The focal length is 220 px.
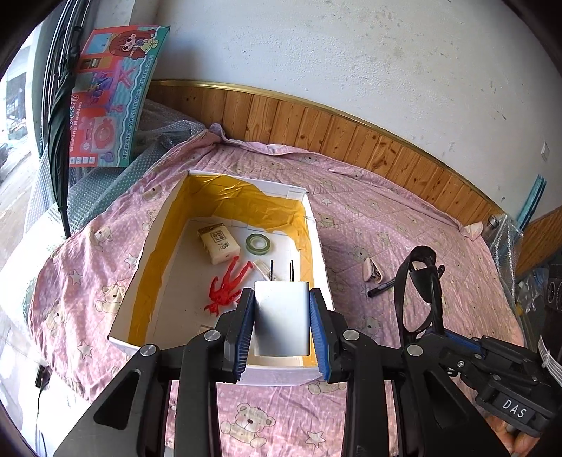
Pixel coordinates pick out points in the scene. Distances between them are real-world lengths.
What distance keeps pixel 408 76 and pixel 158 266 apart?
2.840ft

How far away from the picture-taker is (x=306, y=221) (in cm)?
35.2

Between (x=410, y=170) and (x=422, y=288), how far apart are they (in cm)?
76.1

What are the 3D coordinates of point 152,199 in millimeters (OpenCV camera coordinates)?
(-306, -92, 444)

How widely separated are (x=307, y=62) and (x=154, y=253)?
688mm

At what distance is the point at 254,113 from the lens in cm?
65.6

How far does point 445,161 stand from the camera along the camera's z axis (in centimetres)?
64.3

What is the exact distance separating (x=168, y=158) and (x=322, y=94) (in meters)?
0.525

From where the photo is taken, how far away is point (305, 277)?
1.079ft

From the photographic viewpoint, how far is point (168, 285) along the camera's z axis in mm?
315

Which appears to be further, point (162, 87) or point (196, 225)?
point (162, 87)

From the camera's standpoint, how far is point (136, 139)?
1.652 ft

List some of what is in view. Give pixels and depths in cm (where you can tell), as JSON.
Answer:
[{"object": "pink bear-print bed cover", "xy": [404, 225], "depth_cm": 64.8}, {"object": "green tape roll", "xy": [259, 243], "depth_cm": 42.5}, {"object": "folded dark umbrella", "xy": [59, 116]}, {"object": "white charger plug", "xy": [281, 319], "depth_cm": 11.1}, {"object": "toy washing-machine carton", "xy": [111, 94]}, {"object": "white box", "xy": [155, 246], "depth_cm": 26.5}]

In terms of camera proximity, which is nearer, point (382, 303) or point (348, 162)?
point (382, 303)

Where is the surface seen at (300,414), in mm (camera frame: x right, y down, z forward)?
(27, 239, 219)

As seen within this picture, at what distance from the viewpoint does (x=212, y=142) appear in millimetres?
646

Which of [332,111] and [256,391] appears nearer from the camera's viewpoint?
[256,391]

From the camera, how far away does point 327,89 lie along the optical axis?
57.3 centimetres
